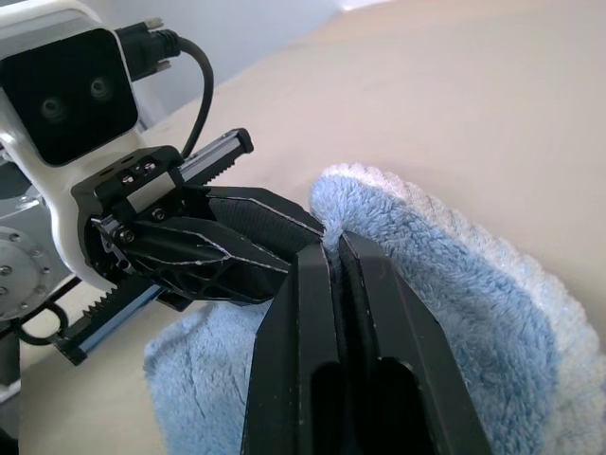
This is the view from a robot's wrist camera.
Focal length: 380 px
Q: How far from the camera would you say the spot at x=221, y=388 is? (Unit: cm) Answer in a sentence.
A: The spot at x=221, y=388 appears at a camera distance of 12.8 centimetres.
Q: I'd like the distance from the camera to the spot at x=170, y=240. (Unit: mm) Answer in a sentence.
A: The distance from the camera to the spot at x=170, y=240 is 123 millimetres.
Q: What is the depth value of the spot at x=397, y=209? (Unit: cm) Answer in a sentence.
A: In camera coordinates, the spot at x=397, y=209 has a depth of 9.5 centimetres.
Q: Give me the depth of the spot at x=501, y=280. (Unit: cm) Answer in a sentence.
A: The z-distance from the camera to the spot at x=501, y=280 is 8.2 centimetres.
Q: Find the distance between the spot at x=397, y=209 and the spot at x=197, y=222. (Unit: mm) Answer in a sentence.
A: The estimated distance from the spot at x=197, y=222 to the spot at x=397, y=209 is 64 millimetres.
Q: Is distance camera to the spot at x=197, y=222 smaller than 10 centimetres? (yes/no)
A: No.
